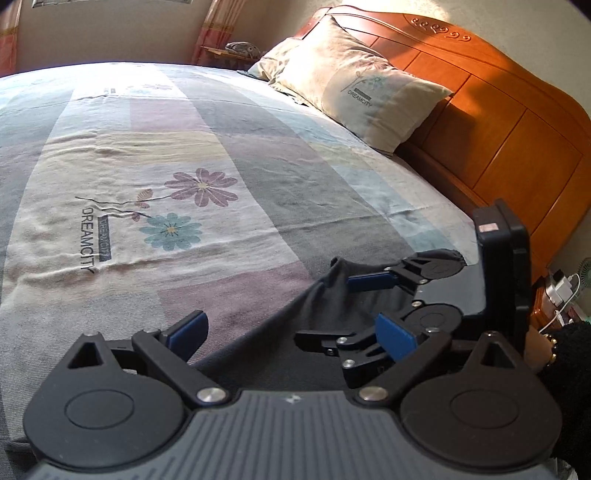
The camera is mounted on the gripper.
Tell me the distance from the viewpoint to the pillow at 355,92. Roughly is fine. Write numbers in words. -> Eight hundred thirty-one millimetres
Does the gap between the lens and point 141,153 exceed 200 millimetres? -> Yes
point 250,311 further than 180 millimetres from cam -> Yes
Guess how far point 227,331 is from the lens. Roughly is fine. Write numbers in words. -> Two hundred thirty-one millimetres
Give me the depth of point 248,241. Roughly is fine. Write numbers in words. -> Three hundred thirty millimetres
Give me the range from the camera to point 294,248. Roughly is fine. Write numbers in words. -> Three hundred forty-eight millimetres
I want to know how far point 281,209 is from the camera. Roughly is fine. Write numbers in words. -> Four hundred three millimetres
